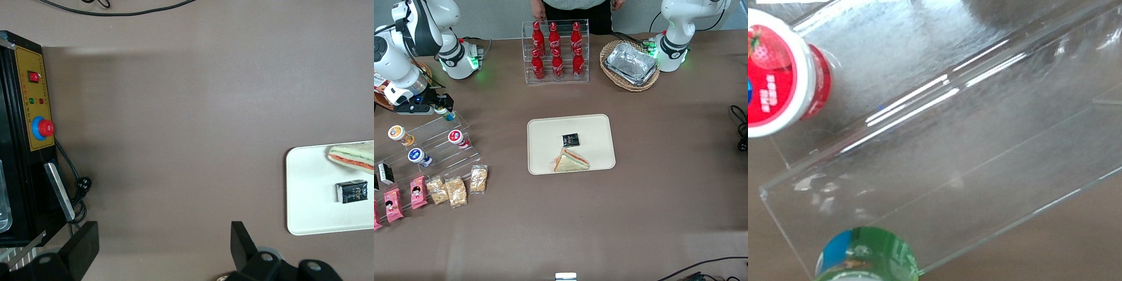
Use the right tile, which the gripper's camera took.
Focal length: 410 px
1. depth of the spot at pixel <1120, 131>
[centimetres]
Around 20.9 centimetres.
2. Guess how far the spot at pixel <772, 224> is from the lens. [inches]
13.5 inches or so.
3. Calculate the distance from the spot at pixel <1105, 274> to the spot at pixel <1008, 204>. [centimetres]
Roughly 22.2 centimetres.
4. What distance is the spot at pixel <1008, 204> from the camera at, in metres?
The depth is 0.208 metres.
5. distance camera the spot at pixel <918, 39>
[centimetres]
Around 33.7 centimetres.
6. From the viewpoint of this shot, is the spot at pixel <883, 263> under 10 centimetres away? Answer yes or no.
No
